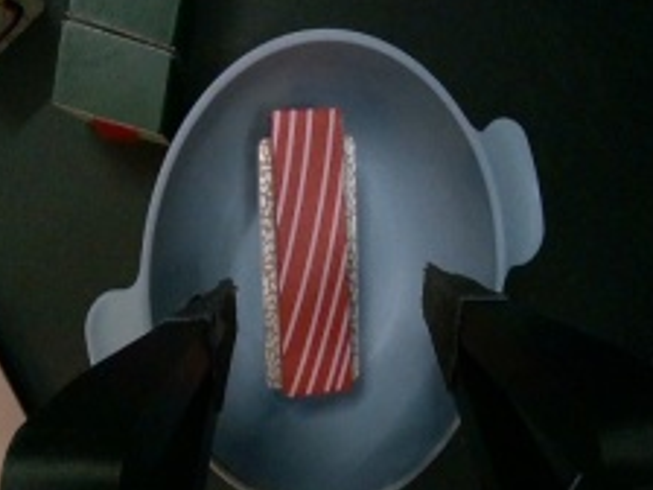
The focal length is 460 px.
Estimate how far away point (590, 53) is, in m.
0.215
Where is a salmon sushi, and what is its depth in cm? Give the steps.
Location: (307, 258)
Edge pixels: (263, 253), (357, 253)
Size in the image = 357 - 263 = 94 px
Real size ~ 3.7 cm
Depth = focal length * real size / size in the image = 460 * 3.7 / 94 = 18.1 cm
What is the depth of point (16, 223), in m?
0.179
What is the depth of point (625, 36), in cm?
21.7
